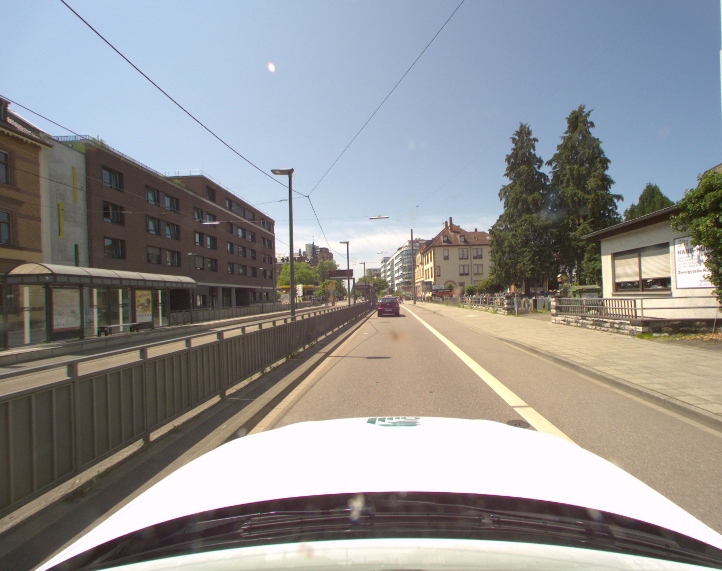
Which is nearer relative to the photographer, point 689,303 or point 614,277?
point 689,303

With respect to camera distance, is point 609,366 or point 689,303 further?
point 689,303

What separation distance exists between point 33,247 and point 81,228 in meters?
4.06

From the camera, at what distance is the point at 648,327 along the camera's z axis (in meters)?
8.06

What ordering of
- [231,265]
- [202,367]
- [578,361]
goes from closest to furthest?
[202,367], [578,361], [231,265]

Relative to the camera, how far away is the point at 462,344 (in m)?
9.33

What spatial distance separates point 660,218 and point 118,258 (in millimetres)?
36079

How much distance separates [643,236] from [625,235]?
85 centimetres

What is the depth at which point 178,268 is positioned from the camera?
123 ft

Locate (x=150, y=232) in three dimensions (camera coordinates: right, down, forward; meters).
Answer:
(-20.33, -5.06, 33.97)

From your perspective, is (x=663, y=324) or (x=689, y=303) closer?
(x=663, y=324)

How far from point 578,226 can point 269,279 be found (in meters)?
51.6

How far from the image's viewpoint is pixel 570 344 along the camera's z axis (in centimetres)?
800

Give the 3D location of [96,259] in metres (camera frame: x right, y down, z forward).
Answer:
(-20.66, -1.97, 27.78)

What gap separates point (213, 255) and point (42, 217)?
20.6 metres

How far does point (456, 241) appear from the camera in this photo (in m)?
66.8

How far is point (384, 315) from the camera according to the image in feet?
83.9

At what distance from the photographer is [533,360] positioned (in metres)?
6.80

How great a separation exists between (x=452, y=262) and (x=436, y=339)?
58103 millimetres

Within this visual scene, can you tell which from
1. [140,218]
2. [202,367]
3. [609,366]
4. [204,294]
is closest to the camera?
[202,367]

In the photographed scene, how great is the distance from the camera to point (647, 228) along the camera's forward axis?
33.2 feet

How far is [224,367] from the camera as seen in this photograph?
4.85 m

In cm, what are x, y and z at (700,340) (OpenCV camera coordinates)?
(801, 128, 701)
